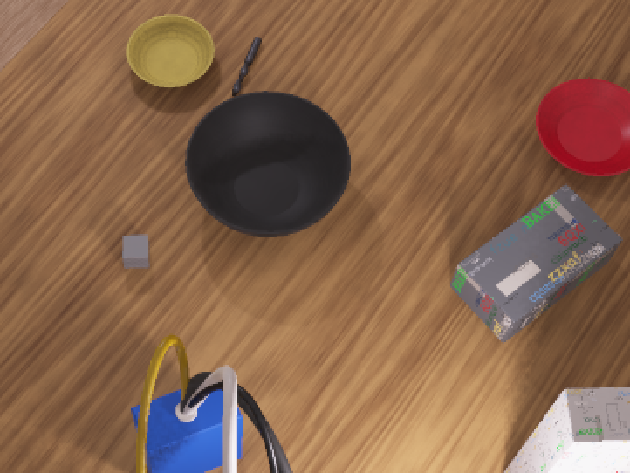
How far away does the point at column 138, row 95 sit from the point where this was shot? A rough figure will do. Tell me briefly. Maybe 1.5 m.
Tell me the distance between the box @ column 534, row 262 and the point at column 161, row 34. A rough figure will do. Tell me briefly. Best guess: 0.6 m.
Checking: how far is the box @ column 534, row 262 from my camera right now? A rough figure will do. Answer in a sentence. I'd estimate 1.4 m.
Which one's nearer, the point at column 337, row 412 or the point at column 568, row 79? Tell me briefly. The point at column 337, row 412.
